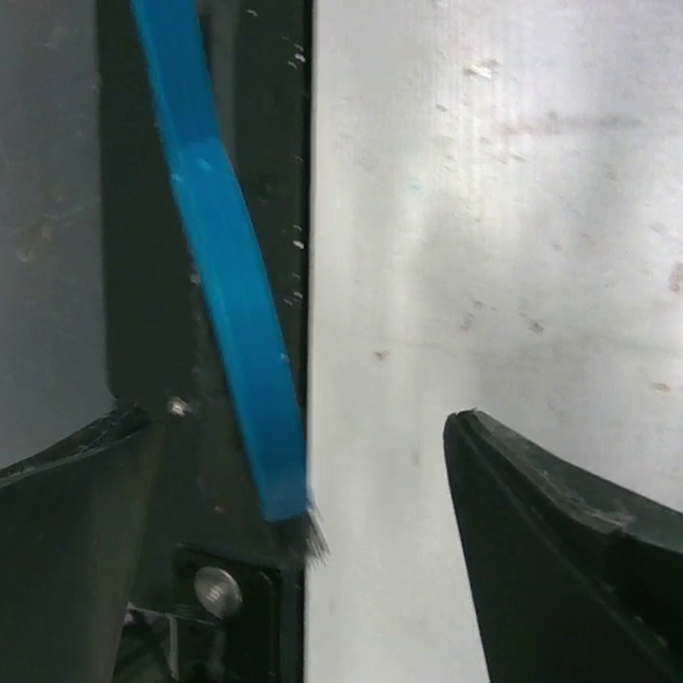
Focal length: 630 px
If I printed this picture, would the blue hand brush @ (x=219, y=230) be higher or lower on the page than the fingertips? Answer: higher
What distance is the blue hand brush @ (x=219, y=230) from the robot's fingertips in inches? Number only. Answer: 2.7
